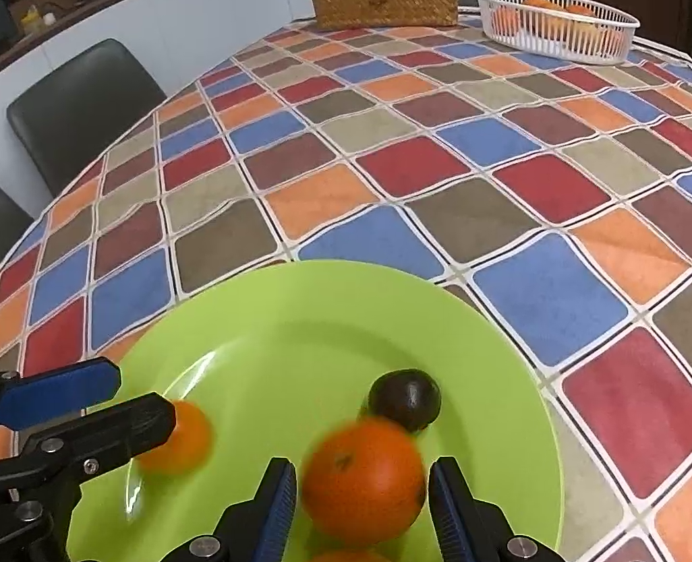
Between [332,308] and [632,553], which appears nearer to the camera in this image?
[632,553]

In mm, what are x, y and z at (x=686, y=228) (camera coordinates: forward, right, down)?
(224, 240, -52)

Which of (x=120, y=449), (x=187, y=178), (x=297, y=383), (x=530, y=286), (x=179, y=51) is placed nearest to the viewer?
(x=120, y=449)

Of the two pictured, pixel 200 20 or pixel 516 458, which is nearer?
pixel 516 458

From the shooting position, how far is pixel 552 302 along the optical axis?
0.654 ft

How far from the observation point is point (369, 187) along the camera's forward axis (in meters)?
0.290

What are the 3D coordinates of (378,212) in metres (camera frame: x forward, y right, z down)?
(0.269, 0.020, -0.045)

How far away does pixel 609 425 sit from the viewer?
0.491ft

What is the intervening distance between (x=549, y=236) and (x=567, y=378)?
0.322 ft

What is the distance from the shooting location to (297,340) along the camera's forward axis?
0.199 meters

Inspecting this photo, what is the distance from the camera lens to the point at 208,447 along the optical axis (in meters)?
0.168

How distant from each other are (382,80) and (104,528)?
478 mm

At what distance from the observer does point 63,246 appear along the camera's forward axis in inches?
13.53

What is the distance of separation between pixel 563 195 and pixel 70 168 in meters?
0.954

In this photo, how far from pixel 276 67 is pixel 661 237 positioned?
54.1cm

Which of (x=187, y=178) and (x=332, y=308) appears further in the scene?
(x=187, y=178)

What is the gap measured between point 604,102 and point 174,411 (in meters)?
0.481

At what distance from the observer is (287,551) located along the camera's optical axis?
0.135m

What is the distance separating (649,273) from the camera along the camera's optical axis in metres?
0.202

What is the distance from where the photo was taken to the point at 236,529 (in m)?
0.077

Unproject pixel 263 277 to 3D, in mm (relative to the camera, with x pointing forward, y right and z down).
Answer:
(217, -43, -2)

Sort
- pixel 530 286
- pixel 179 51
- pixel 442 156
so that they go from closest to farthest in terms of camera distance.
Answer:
1. pixel 530 286
2. pixel 442 156
3. pixel 179 51

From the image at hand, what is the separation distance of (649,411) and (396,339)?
0.127 meters
